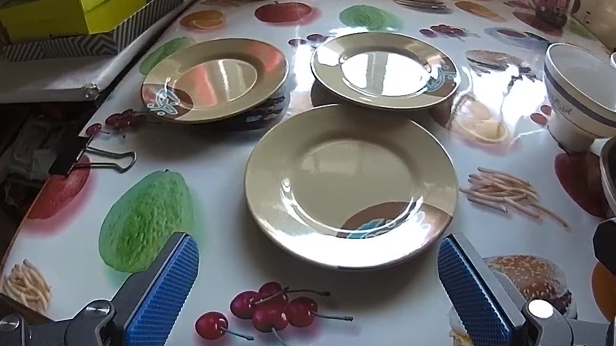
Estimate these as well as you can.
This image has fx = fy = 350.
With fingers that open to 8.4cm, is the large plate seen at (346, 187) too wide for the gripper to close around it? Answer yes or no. Yes.
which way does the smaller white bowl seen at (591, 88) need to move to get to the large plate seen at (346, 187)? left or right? Left.
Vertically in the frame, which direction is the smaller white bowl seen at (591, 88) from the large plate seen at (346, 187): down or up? Up.
